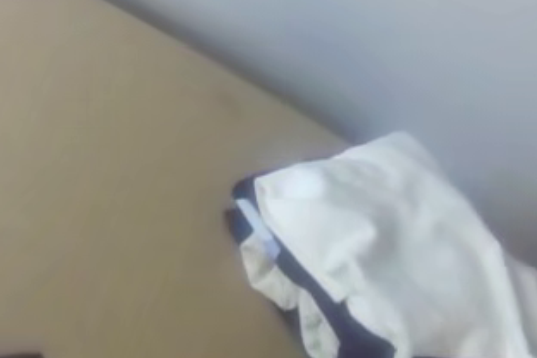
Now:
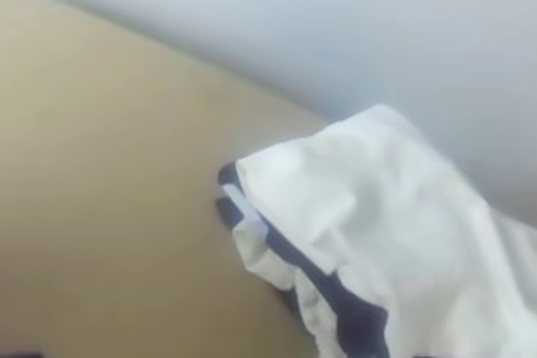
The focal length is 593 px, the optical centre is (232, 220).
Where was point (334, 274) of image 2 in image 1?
[343, 302]
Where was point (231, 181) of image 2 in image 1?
[246, 197]
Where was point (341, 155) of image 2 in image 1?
[362, 184]
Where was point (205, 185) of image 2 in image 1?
[217, 196]
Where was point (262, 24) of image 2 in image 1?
[284, 32]
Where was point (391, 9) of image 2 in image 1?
[416, 30]
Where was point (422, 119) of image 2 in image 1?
[434, 142]
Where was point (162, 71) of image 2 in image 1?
[181, 72]
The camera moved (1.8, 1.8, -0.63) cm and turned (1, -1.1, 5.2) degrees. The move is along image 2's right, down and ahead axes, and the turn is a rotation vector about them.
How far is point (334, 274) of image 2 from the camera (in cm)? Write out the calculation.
Same point in image 1: (343, 302)
Lens distortion: small
Corrected for the turn = (343, 302) rotated by (-1, 1.1, -5.2) degrees = (363, 302)
Disparity in x = 363 - 334 = 29 px
Pixels from centre = 363 - 232 = 131 px
Depth = (focal length * move right - pixels from centre * move ahead) / disparity = (593 * 1.8 - 131 * (-0.63)) / 29 = (1067.4 - (-82.53)) / 29 = 1149.93 / 29 = 39.7 cm
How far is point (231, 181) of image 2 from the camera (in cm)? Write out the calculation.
Same point in image 1: (246, 197)
Lens distortion: small
Corrected for the turn = (246, 197) rotated by (-1, 1.1, -5.2) degrees = (256, 206)
Disparity in x = 256 - 231 = 25 px
Pixels from centre = 256 - 232 = 24 px
Depth = (focal length * move right - pixels from centre * move ahead) / disparity = (593 * 1.8 - 24 * (-0.63)) / 25 = (1067.4 - (-15.12)) / 25 = 1082.52 / 25 = 43.3 cm
